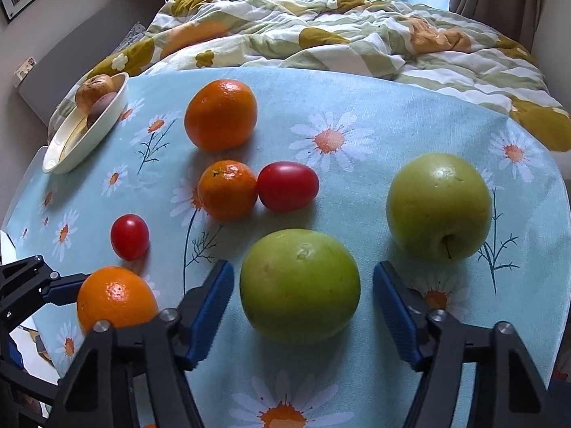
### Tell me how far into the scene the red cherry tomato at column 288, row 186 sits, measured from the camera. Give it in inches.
5.3

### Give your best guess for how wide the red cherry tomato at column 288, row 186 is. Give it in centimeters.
3.5

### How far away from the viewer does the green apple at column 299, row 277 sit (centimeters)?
8.3

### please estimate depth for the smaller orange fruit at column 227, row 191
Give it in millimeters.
132

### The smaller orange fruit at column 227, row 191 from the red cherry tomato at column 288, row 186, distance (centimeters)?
3.4

